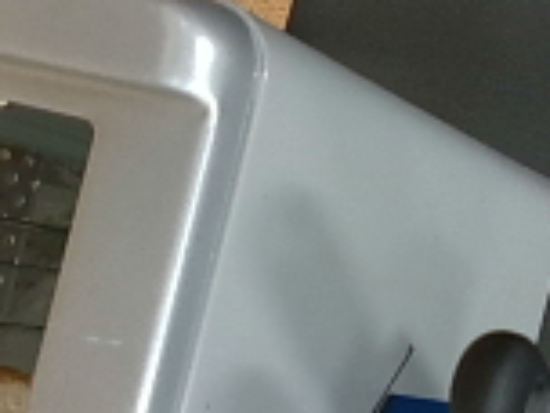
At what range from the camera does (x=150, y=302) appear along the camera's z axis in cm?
20.6

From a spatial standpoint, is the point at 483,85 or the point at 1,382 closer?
the point at 1,382

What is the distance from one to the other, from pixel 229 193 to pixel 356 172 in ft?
0.149

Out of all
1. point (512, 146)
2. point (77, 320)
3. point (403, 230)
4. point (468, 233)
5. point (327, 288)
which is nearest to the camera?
point (77, 320)

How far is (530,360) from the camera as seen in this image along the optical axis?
0.182 metres

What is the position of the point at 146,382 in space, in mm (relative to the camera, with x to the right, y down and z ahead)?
(-24, 33, 206)

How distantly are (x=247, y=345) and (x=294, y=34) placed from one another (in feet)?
1.379

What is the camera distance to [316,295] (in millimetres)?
243

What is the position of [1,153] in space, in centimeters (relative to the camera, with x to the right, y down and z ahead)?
(-9.0, -1.7, 37.0)

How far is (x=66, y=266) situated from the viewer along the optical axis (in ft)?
0.691

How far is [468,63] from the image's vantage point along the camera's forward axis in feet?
1.845

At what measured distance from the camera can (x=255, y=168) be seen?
0.720ft

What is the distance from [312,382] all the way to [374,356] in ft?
0.085

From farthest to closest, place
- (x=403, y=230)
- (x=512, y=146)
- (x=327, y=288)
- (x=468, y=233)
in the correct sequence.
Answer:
(x=512, y=146), (x=468, y=233), (x=403, y=230), (x=327, y=288)

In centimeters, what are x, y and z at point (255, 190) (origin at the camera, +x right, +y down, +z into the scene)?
(-0.4, -0.3, 22.0)

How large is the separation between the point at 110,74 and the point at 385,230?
3.42 inches

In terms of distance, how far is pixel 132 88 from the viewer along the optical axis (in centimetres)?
20.6

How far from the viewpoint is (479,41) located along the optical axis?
56.2 cm

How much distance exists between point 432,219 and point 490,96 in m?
0.283

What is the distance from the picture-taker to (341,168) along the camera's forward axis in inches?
9.62

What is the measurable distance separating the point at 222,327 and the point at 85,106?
0.050 meters

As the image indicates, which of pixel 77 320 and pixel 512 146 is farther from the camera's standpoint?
pixel 512 146

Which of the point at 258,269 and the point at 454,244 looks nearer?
the point at 258,269
